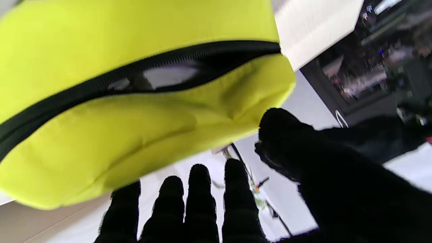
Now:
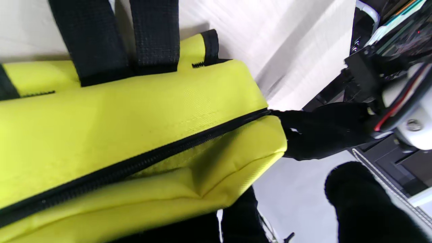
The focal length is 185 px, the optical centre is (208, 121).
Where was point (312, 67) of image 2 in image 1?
[320, 19]
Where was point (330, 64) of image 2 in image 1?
[338, 21]
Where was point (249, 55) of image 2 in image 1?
out of view
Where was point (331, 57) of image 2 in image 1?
[341, 12]
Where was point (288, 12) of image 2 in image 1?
out of view
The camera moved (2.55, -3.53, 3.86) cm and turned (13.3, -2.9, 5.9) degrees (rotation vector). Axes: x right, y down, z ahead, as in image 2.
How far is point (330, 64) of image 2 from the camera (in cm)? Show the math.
In image 1: (338, 21)
Lens distortion: small
Without the rotation = (338, 21) rotated by (-13.3, 2.9, -5.9) degrees = (330, 57)
Disparity in y = 57 - 64 = -7 px, too small to triangulate
Depth by eye ~ 45.3 cm
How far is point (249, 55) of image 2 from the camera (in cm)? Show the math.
In image 1: out of view, so can't triangulate
Depth by eye ~ 20.3 cm
